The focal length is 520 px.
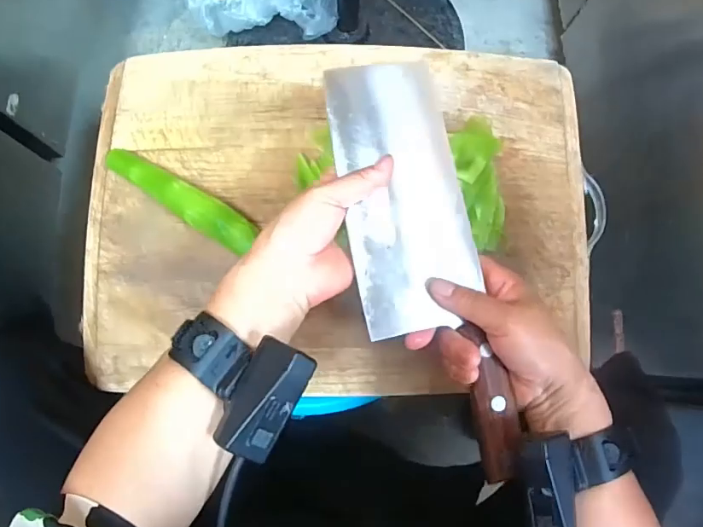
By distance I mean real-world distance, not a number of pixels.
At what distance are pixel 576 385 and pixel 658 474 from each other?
0.515ft

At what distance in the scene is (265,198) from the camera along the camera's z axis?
0.472 metres

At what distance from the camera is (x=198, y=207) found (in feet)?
1.431

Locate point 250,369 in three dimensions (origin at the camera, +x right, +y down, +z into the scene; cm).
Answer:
(-5.7, 5.8, 28.6)

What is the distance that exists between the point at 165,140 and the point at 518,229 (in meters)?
0.354

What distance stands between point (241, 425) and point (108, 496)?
9.0 centimetres

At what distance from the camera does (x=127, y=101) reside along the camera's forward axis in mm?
487

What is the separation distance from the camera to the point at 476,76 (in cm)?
49.1

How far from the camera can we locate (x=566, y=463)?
0.284 meters

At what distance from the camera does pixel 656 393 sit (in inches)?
15.86

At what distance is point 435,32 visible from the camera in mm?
849

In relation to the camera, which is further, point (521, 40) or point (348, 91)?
point (521, 40)

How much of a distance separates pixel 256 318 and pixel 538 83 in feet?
1.225

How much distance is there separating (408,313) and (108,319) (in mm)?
292

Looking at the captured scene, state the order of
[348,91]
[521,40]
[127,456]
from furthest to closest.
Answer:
1. [521,40]
2. [348,91]
3. [127,456]

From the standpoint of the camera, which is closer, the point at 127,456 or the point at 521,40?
the point at 127,456

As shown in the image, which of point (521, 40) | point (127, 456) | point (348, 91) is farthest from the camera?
point (521, 40)

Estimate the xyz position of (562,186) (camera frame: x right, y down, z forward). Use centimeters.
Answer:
(20.5, -7.8, 47.8)

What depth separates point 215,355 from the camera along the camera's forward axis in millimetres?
298

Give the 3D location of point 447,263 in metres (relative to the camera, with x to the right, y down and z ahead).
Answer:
(0.067, 0.000, 0.361)

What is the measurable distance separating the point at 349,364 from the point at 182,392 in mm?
191

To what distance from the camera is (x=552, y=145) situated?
18.94 inches
